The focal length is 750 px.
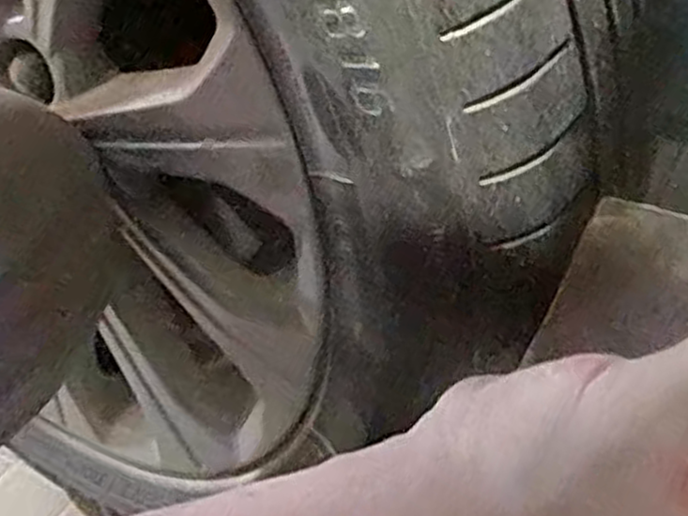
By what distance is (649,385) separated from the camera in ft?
0.625

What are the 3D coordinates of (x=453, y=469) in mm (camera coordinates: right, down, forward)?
(31, 56, 211)

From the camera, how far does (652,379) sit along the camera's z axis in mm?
191

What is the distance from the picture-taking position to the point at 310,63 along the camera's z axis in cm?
23.7

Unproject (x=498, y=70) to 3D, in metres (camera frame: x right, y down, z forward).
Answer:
(0.048, -0.058, 0.224)

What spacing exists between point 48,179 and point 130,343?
15.9cm

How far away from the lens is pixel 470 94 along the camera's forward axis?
225 mm

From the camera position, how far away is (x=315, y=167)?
0.876ft

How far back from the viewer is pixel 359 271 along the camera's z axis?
0.923 feet

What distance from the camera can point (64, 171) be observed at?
1.013 ft

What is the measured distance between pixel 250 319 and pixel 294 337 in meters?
0.026

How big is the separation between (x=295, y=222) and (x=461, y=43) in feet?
0.367

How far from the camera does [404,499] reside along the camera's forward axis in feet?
0.697

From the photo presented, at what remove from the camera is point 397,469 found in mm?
218

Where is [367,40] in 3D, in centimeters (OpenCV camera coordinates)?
(0.7, -6.6, 22.2)
